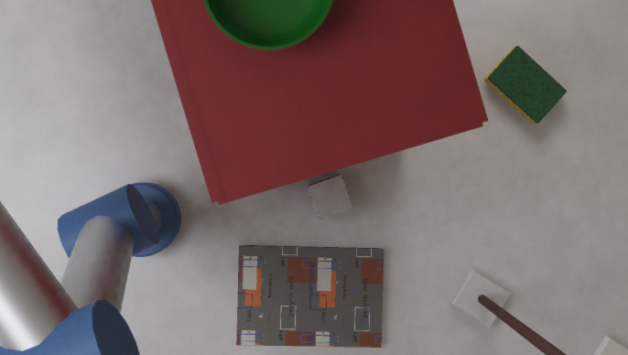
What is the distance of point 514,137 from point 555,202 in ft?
0.429

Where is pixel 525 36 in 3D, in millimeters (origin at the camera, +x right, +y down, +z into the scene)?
(361, -241, 1088)

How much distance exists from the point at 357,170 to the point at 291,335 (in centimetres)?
29.6

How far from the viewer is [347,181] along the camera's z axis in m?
1.089

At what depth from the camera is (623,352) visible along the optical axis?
1.085 meters

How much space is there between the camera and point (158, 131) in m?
1.084

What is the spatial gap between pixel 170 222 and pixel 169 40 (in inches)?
20.80

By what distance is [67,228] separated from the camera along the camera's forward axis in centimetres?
85.3

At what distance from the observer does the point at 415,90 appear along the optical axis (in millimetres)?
575

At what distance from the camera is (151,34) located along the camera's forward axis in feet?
3.546

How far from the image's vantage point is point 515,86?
1.059 meters

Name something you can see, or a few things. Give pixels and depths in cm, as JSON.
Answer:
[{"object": "book", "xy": [309, 296], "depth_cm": 108.0}, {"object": "sponge", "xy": [525, 85], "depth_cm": 105.9}]

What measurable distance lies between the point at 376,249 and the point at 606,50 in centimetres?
51.9

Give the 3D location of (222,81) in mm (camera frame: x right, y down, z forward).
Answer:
(-81, -85, 573)

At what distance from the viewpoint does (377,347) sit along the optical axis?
3.557 feet
